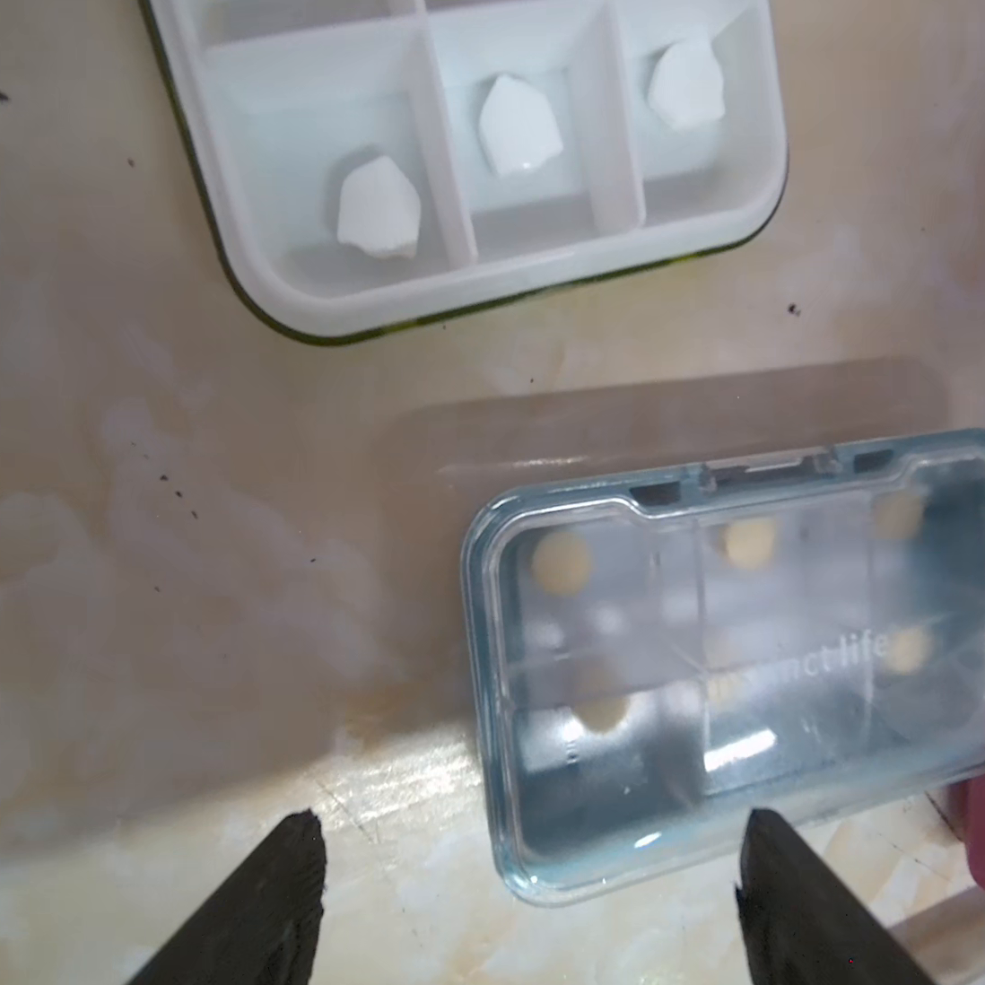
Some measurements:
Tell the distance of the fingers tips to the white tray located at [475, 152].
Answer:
Around 10.8 cm
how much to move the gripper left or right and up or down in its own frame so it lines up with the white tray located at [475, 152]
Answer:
0.7 cm to the left and 9.4 cm up
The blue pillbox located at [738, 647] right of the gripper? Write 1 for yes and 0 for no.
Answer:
1
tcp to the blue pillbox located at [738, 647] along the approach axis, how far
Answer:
Around 3.5 cm
